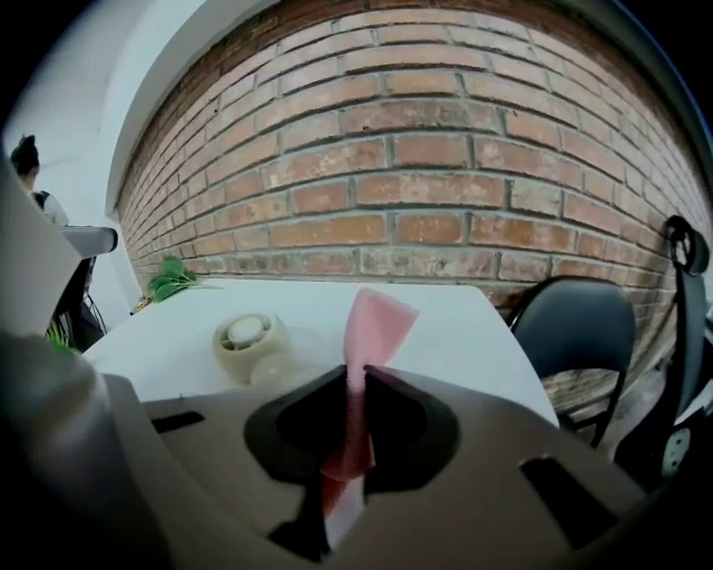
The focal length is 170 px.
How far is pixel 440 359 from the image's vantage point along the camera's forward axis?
14.4 centimetres

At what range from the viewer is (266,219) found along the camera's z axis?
30.5cm

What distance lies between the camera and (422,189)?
0.222m

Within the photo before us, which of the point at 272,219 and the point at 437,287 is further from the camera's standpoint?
the point at 272,219

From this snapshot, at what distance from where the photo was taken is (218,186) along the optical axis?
0.298 m

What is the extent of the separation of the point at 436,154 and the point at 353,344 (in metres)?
0.268

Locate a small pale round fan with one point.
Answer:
(246,342)

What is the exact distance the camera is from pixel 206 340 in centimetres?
18.8

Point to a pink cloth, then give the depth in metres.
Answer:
(368, 340), 0.108 metres

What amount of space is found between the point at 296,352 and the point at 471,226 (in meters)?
0.297

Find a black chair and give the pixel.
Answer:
[569,322]

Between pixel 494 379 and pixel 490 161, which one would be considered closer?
pixel 494 379

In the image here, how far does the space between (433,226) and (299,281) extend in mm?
275

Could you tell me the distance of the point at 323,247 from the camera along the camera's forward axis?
0.991ft

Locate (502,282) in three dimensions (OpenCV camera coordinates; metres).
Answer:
(0.257, 0.002, 0.242)

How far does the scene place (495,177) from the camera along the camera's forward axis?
0.183 meters

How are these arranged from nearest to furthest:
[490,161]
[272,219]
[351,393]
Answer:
1. [351,393]
2. [490,161]
3. [272,219]

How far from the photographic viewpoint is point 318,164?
0.787ft

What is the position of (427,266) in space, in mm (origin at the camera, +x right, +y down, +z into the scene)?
(117, -24, 269)

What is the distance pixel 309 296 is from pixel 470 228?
28.6 cm
